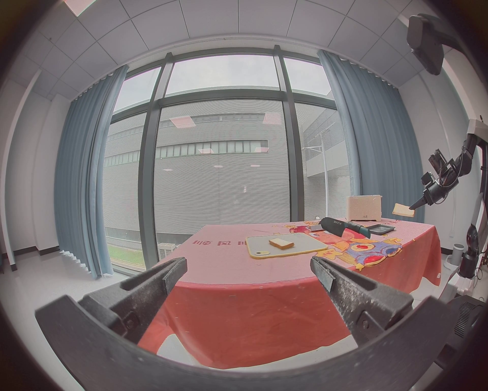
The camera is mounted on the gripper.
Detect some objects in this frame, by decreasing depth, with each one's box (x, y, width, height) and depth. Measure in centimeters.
1. black knife: [319, 217, 52, 22], 46.9 cm
2. white cutting board: [246, 233, 81, 26], 41.5 cm

